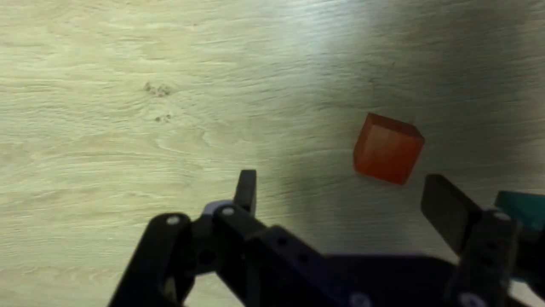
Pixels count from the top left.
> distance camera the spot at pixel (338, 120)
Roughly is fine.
26 cm.
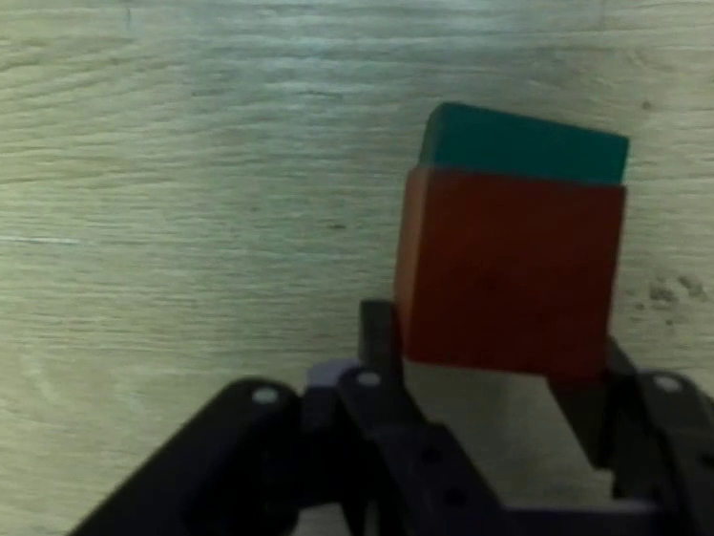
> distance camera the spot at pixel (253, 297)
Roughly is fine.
24 cm.
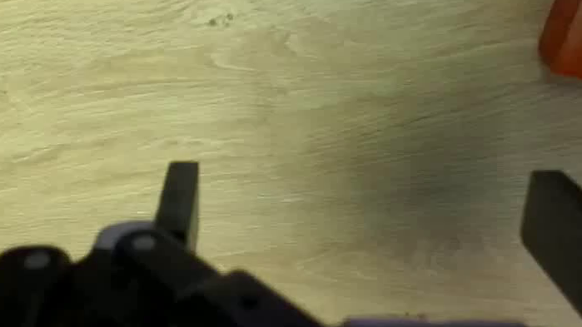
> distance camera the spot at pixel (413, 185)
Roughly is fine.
40 cm.
